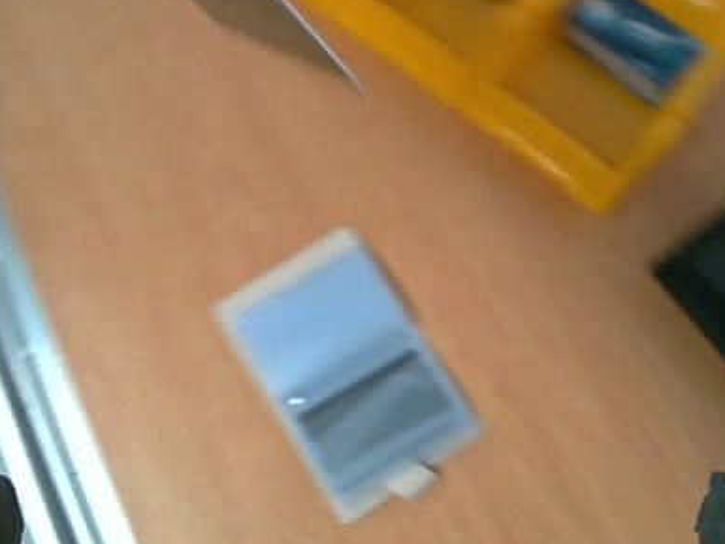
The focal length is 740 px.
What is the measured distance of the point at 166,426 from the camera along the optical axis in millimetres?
453

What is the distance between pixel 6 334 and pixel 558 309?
0.355m

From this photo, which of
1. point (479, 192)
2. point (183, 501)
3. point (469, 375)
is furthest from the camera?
point (479, 192)

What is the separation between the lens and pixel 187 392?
1.508ft

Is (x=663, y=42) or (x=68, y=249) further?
(x=663, y=42)

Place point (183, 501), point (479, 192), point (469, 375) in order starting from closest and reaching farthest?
point (183, 501) < point (469, 375) < point (479, 192)

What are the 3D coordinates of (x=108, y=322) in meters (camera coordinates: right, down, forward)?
(-0.163, 0.032, 0.472)

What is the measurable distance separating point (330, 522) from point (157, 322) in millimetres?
164

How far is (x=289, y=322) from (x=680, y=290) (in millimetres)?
244

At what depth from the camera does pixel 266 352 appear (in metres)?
0.466

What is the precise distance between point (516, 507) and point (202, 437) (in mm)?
194

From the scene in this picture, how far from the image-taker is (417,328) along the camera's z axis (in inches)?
18.70

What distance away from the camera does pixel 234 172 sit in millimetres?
508

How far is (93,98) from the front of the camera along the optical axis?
1.716ft

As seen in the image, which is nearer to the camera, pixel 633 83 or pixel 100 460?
pixel 100 460

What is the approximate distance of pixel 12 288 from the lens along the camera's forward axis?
478 mm

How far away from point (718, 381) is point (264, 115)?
35.0 centimetres

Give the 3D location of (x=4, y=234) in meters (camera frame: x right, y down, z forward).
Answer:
(-0.239, -0.025, 0.489)

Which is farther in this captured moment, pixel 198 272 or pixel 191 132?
pixel 191 132

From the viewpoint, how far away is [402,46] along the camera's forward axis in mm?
503

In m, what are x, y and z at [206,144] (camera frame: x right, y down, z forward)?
(-0.109, -0.090, 0.514)

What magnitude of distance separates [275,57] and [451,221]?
17.7cm

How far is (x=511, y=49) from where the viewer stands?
46.8 cm
